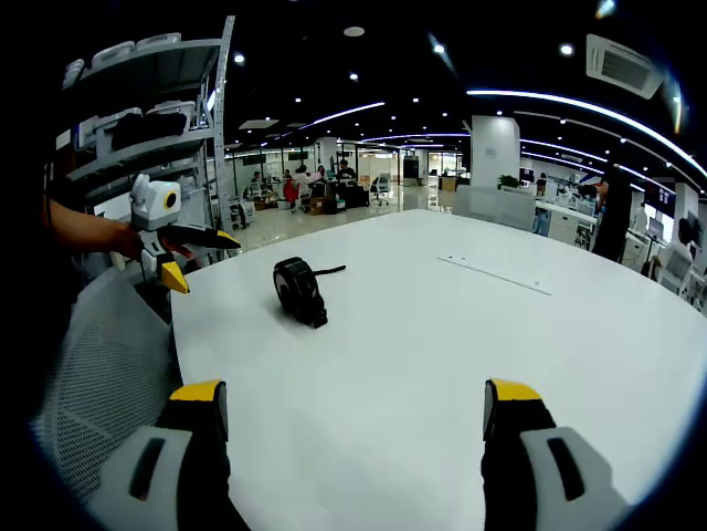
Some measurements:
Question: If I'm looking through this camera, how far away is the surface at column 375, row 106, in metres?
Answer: It's 4.275 metres away.

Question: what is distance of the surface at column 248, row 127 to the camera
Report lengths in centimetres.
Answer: I'd say 443.7 centimetres.

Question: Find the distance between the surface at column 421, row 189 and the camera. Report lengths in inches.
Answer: Roughly 195.8 inches from the viewpoint.

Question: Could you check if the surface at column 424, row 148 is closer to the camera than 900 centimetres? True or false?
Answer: true

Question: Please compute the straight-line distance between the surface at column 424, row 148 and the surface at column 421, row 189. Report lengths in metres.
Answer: Just about 1.314 metres.

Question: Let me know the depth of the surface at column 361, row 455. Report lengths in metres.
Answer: Its depth is about 0.162 metres.

